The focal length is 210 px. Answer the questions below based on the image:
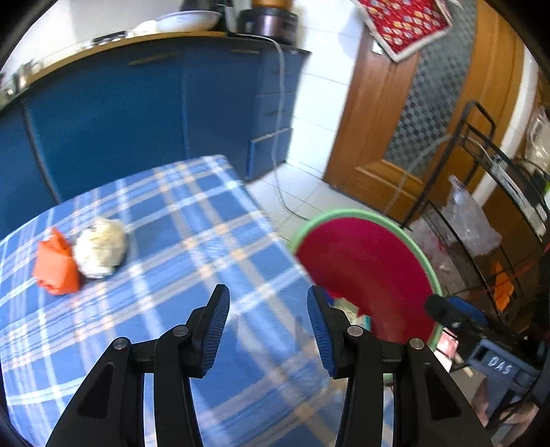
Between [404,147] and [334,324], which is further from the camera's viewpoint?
[404,147]

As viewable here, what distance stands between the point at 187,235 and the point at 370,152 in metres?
1.079

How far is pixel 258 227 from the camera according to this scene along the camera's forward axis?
9.48 inches

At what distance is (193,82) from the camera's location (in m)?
0.514

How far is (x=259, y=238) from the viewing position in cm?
23.1

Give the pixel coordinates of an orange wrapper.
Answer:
[53, 265]

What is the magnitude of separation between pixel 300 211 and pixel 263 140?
428 mm

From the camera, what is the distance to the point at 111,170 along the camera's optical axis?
18.00 inches

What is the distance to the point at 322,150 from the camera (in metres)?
1.204

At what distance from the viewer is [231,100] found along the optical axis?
0.701 meters

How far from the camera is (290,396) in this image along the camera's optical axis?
0.425 ft

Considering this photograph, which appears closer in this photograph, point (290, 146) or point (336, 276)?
point (336, 276)

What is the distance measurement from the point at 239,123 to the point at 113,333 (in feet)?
2.933

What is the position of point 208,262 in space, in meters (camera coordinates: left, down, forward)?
(0.061, 0.027, 0.203)

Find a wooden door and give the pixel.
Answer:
(395, 138)

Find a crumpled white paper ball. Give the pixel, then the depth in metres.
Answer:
[100,247], 0.150 metres

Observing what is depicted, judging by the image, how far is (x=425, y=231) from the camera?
0.467 m

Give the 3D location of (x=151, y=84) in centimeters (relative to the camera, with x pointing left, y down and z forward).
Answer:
(32.8, -41.6, 40.6)

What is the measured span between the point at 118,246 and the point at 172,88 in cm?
55.5

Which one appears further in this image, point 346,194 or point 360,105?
point 346,194

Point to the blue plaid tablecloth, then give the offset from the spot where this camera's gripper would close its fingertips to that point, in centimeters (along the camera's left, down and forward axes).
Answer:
(179, 241), offset (9.8, -2.8, 8.4)

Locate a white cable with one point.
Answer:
(274,148)
